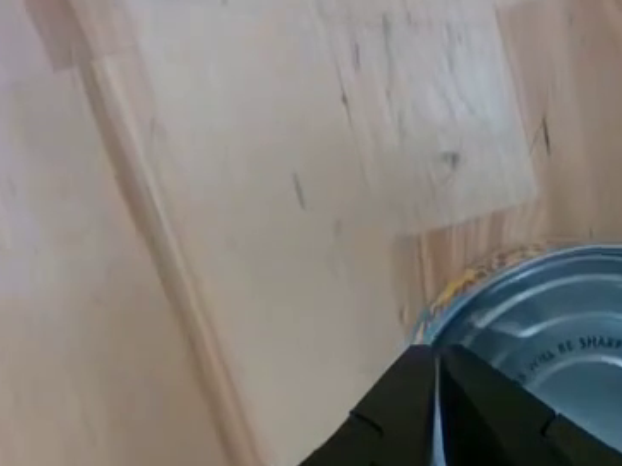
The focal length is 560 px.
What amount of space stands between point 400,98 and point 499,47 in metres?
0.027

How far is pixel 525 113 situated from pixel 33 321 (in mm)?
139

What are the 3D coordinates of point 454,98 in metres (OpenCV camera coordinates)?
(0.036, -0.033, 0.137)

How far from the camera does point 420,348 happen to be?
0.101m

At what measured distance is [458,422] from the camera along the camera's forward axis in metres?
0.083

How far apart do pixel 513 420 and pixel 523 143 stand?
0.086 m

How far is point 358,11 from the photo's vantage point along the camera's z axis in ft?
0.454

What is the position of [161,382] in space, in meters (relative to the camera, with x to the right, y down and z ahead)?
(-0.039, 0.040, 0.153)

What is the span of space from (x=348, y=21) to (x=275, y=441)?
0.110 meters

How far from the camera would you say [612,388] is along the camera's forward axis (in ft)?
0.397

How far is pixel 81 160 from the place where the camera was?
0.151 m

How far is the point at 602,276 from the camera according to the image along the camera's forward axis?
4.60 inches

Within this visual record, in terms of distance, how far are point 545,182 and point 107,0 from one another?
11.7cm

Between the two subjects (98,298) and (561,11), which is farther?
(98,298)

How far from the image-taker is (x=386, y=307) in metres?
0.143

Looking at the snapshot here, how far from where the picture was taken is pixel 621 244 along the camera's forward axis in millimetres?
131

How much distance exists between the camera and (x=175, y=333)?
0.151 m

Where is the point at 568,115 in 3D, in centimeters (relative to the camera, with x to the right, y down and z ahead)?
(6.4, -3.0, 13.3)

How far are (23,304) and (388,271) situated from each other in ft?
0.317
